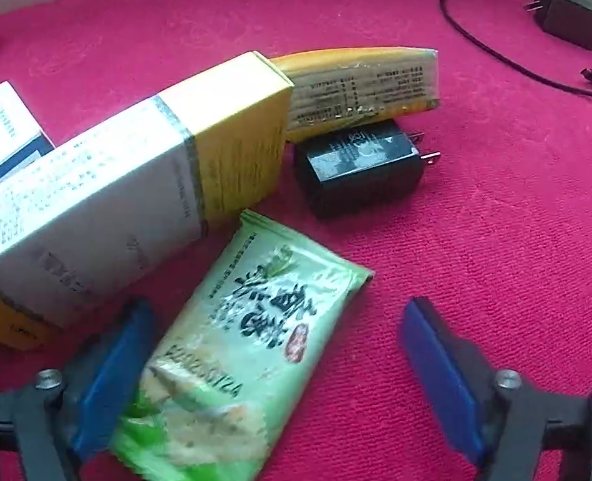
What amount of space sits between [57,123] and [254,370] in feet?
0.532

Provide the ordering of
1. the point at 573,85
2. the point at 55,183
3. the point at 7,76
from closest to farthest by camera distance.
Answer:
1. the point at 55,183
2. the point at 7,76
3. the point at 573,85

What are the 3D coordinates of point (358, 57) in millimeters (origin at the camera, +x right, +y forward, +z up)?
(24, 130, 67)

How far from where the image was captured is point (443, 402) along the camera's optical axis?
8.3 centimetres

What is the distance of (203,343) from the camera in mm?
107

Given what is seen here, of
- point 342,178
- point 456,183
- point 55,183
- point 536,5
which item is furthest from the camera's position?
point 536,5

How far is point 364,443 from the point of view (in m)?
0.105

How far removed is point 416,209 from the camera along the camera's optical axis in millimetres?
151

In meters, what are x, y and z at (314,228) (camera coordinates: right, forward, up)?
(0.007, 0.144, 0.005)

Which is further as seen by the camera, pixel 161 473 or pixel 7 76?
pixel 7 76

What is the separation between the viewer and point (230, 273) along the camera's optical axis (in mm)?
119

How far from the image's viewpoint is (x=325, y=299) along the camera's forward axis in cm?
11.6

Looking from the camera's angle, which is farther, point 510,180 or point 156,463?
point 510,180

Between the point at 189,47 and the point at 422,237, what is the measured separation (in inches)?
6.83

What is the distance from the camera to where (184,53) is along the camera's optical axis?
0.202 metres

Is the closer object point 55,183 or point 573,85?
point 55,183

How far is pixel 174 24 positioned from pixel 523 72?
0.799ft

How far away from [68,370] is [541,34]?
0.390 metres

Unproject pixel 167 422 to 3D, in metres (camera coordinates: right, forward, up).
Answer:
(-0.036, 0.098, -0.053)

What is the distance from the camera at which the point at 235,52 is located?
20.4cm

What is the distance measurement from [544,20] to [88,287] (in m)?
0.388

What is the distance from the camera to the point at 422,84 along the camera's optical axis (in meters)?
0.141

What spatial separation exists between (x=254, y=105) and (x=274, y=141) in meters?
0.023
